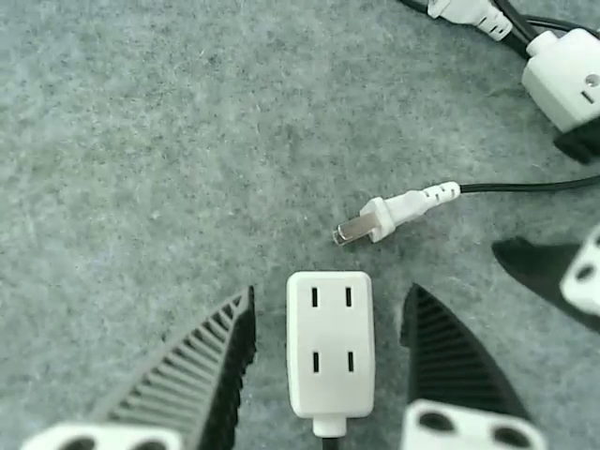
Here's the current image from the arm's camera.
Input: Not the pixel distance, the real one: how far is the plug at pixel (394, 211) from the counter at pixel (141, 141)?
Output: 4.3 in.
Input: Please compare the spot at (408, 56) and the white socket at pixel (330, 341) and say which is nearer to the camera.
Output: The white socket at pixel (330, 341).
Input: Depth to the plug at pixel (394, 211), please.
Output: 6.4 in.
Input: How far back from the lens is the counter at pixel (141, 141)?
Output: 7.0 in.
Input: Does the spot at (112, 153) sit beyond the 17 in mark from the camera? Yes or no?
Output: No.
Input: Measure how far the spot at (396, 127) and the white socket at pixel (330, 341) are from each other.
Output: 4.0 in.
